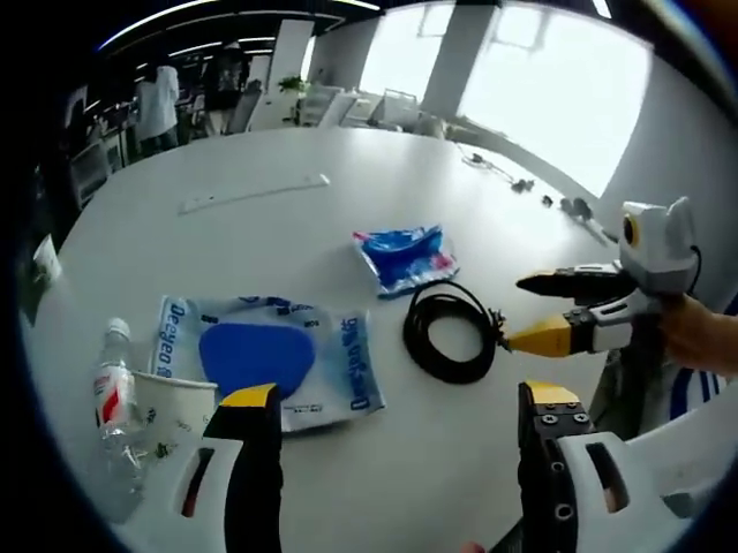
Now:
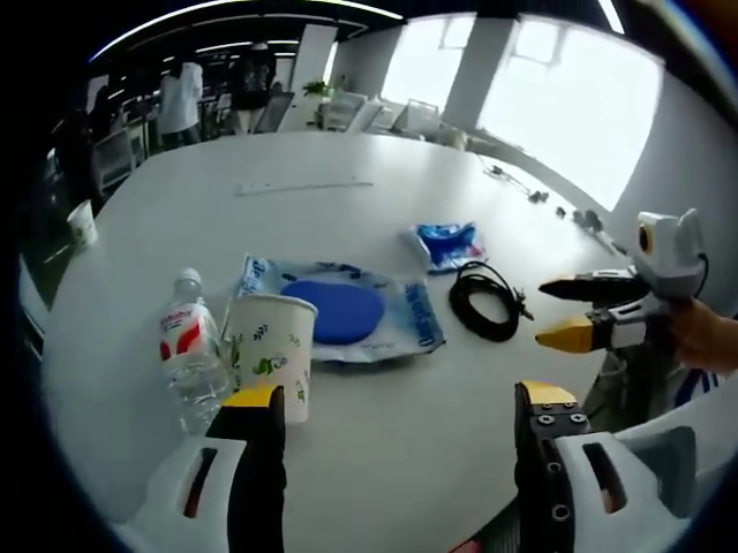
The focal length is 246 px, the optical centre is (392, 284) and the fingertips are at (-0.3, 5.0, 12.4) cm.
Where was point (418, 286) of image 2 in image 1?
[358, 321]
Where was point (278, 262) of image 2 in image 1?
[197, 301]
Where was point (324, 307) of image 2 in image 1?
[245, 357]
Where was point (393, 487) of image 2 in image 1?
out of view
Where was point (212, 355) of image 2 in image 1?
[133, 422]
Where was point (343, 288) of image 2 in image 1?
[268, 330]
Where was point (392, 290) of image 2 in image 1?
[326, 329]
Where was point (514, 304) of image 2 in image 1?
[490, 331]
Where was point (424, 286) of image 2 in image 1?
[365, 322]
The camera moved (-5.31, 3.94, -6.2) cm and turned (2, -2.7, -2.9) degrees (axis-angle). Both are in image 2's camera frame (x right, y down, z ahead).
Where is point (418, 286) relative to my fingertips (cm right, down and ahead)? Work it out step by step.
Same point in image 1: (358, 321)
Lens distortion: small
With the camera's turn undone = (358, 321) rotated by (-2, 2.7, 2.9) degrees = (368, 328)
Disparity in x = 368 − 418 = -50 px
Pixels from centre = 368 − 392 = -24 px
Depth = (focal length × move right − pixels from centre × move ahead) ÷ disparity = (246 × (-5.31) − (-24) × (-6.2)) ÷ (-50) = (-1306.26 − 148.8) ÷ (-50) = -1455.06 ÷ (-50) = 29.1 cm
Right of the camera = (x − centre x) × depth ÷ focal length = (418 − 392) × 29.1 ÷ 246 = 3.1 cm
Down from the camera = (y − centre y) × depth ÷ focal length = (286 − 284) × 29.1 ÷ 246 = 0.2 cm
Offset = (right, down, depth) − fingertips = (3.1, 0.2, 29.1) − (-0.3, 5.0, 12.4) = (3.4, -4.8, 16.7) cm
Would closing now pinch that exact spot? no
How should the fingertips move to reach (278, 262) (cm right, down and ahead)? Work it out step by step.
Same point in image 1: (197, 301)
Lens distortion: too large to triangulate
Depth ≈ 25.4 cm
Right of the camera ≈ -12.8 cm
Down from the camera ≈ -2.5 cm
Offset = (right, down, depth) − fingertips = (-12.8, -2.5, 25.4) − (-0.3, 5.0, 12.4) = (-12.5, -7.5, 13.0) cm
Would closing now pinch that exact spot? no
